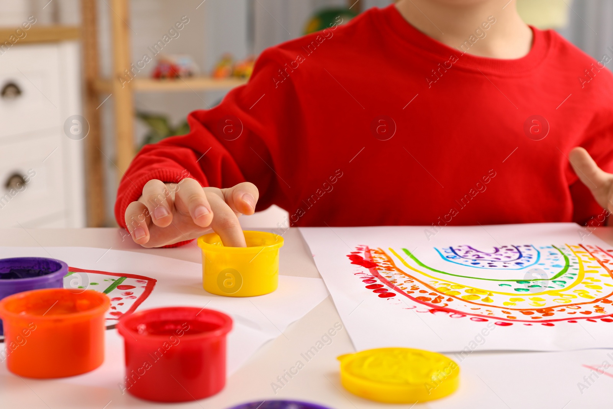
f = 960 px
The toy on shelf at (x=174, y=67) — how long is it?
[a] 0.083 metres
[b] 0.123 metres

[a] 0.083 metres

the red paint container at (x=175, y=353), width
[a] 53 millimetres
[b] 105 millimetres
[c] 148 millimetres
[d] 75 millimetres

[a] 53 millimetres

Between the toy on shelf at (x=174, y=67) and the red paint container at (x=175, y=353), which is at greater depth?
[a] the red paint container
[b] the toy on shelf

[b] the toy on shelf

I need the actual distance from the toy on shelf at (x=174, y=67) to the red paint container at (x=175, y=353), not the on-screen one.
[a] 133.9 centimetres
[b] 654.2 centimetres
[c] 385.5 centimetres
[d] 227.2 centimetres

[a] 133.9 centimetres

